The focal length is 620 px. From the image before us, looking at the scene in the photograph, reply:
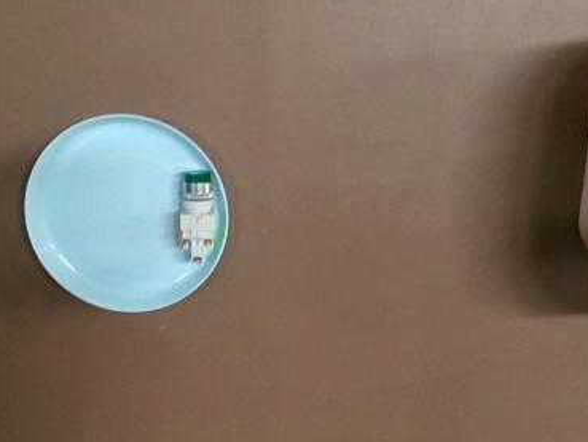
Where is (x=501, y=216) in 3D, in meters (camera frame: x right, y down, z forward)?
(0.192, -0.003, 0.601)

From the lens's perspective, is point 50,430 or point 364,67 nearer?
point 364,67

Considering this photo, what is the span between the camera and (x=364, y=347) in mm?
624

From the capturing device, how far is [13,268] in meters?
0.57

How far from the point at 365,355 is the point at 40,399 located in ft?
1.11

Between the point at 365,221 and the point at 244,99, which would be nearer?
the point at 244,99

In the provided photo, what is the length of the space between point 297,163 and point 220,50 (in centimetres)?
11.9

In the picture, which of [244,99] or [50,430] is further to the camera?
[50,430]

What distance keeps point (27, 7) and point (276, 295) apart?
337mm

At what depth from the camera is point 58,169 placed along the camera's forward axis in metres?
0.54

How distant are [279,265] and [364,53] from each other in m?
0.20

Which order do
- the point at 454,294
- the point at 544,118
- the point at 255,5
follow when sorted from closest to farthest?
the point at 255,5 → the point at 544,118 → the point at 454,294

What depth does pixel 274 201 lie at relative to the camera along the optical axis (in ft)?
1.89

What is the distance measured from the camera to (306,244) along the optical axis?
58.9 cm

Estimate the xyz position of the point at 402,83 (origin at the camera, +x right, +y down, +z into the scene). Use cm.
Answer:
(9.2, -11.8, 55.9)

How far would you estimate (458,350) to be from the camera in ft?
2.08

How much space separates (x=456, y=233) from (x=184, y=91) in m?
0.28

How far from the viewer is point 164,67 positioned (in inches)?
21.02

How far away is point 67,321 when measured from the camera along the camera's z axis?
1.922ft

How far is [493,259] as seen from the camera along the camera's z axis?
61.2 cm

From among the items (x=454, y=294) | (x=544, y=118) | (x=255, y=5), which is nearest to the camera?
(x=255, y=5)

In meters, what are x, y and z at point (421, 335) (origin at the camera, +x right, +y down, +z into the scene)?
(0.126, 0.116, 0.626)

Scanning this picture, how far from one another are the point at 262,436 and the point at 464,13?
1.467ft
